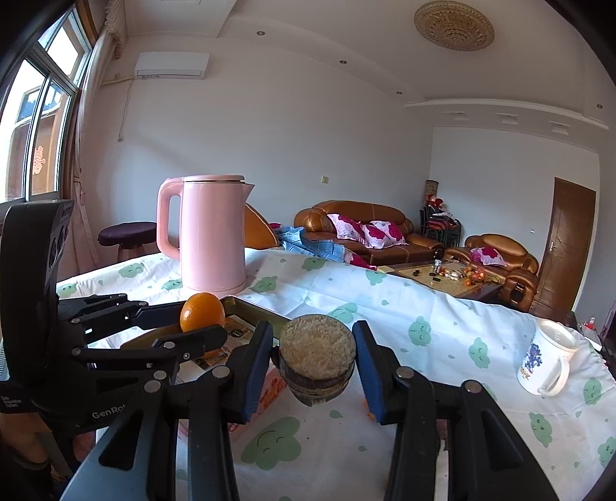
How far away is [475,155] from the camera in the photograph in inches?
124.54

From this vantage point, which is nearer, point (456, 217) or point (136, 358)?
point (136, 358)

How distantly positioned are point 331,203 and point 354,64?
2069mm

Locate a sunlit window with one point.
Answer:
(39, 127)

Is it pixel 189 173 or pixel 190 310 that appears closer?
pixel 190 310

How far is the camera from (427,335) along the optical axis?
14.46 inches

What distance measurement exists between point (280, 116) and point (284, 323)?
2754 mm

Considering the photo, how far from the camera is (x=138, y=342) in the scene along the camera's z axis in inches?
8.18

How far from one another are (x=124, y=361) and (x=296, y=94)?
3.119 meters

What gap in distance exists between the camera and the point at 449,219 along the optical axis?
3.530 metres

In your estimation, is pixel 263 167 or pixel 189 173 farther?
pixel 263 167

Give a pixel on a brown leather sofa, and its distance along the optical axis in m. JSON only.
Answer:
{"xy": [358, 227], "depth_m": 2.652}

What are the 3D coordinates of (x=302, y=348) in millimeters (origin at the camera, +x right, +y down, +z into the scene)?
(-4, 37, 101)

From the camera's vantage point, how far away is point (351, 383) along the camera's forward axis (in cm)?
26.0

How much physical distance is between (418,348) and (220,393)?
34.7 cm

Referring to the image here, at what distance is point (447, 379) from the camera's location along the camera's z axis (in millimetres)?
263

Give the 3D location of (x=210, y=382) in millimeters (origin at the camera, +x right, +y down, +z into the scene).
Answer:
(-35, 40, 70)

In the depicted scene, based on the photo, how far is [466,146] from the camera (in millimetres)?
3286

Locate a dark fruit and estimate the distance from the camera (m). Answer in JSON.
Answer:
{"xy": [316, 357], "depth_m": 0.099}

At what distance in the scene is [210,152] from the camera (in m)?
2.100
